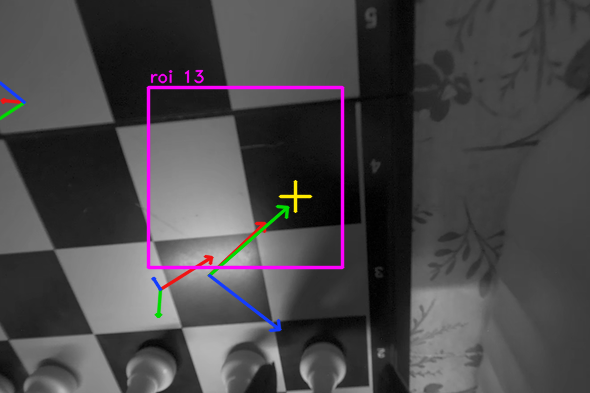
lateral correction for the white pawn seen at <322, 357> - 1 mm to the left
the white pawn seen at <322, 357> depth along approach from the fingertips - 9 mm
